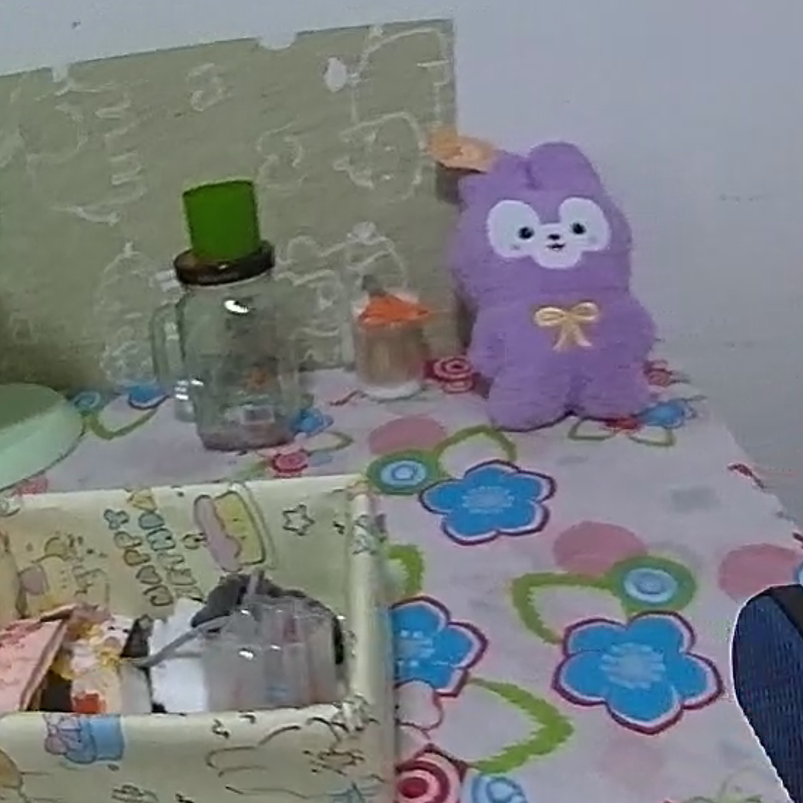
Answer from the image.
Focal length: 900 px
Is the purple plush rabbit seen at column 558, row 285 less broad than 74 millimeters? (yes/no)
Answer: No
If the purple plush rabbit seen at column 558, row 285 were picked up and set down at the pink tissue pack seen at column 21, row 657, which way would it have moved across the image: left or right?
Answer: left
In the image, does the pink tissue pack seen at column 21, row 657 appear up or down from the purple plush rabbit seen at column 558, row 285?
Answer: down
